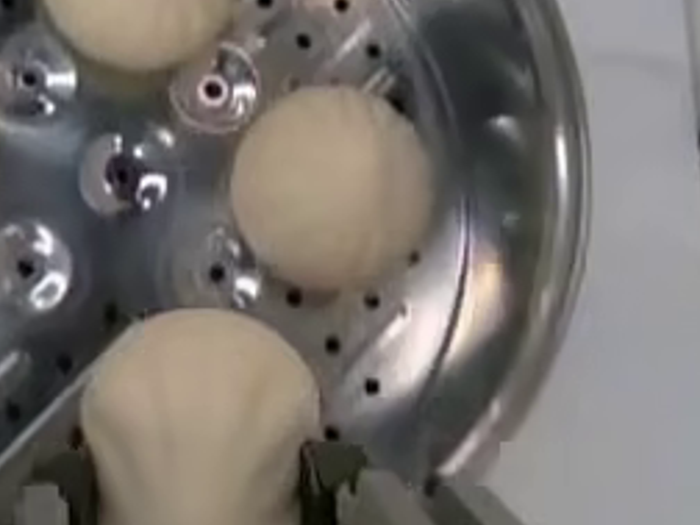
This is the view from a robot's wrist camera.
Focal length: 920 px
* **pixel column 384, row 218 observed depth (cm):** 33
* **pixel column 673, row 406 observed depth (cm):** 59
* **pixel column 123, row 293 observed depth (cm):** 34
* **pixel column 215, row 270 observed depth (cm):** 35
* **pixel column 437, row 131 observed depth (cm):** 37
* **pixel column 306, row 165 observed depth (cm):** 32
